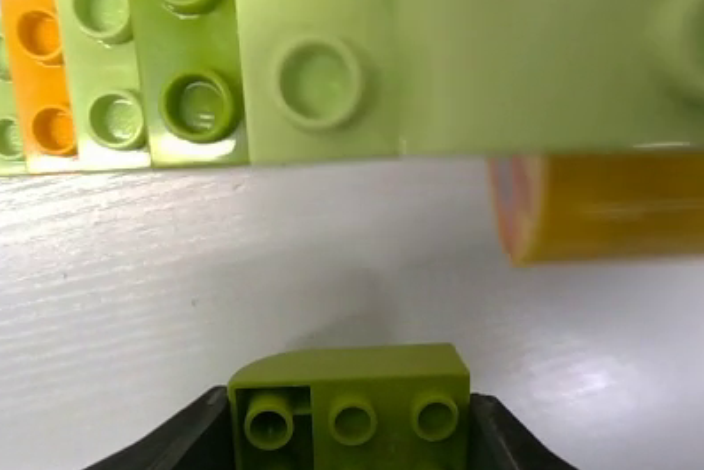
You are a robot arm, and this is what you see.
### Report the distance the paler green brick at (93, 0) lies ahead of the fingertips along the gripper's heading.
2.2 cm

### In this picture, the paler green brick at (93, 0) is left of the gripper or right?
Left

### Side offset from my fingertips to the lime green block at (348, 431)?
0.2 cm right

